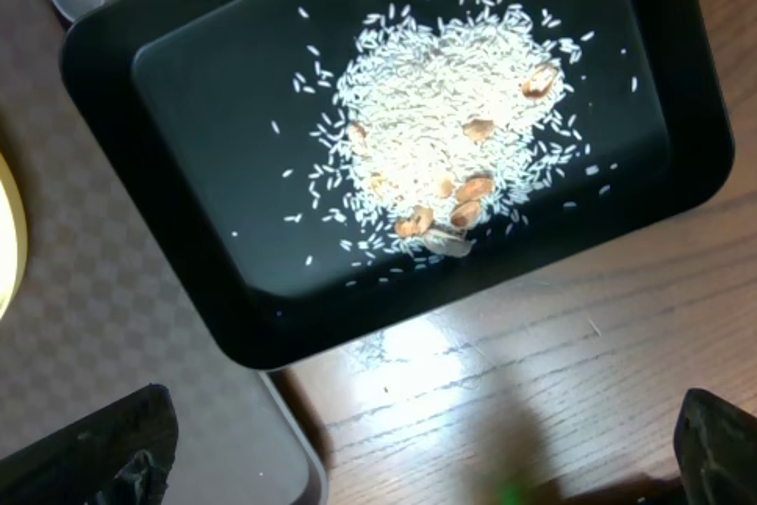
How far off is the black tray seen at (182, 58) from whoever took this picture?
about 258 mm
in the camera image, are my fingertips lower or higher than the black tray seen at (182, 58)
lower
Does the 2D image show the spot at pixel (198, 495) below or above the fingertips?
below
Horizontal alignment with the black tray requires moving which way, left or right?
left
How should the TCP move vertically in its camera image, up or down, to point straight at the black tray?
up
